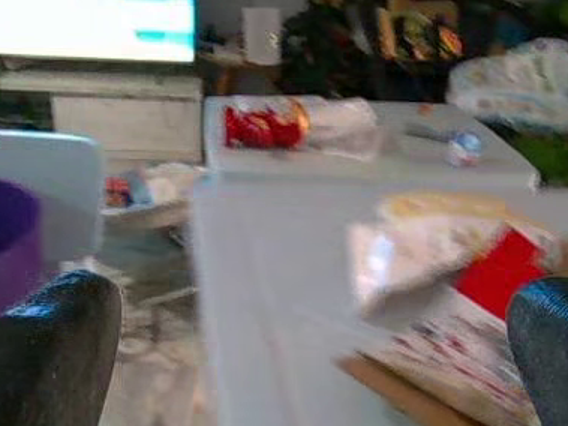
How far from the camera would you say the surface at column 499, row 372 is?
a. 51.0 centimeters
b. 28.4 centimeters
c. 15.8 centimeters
b

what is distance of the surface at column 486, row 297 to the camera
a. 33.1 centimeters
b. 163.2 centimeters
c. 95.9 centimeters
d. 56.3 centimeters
a

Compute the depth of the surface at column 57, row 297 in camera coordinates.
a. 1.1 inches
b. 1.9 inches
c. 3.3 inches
c

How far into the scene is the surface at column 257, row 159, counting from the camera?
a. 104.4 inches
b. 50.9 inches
b

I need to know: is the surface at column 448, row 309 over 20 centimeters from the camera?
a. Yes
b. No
a

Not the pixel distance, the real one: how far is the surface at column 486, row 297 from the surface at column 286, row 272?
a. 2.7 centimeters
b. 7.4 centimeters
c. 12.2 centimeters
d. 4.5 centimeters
c

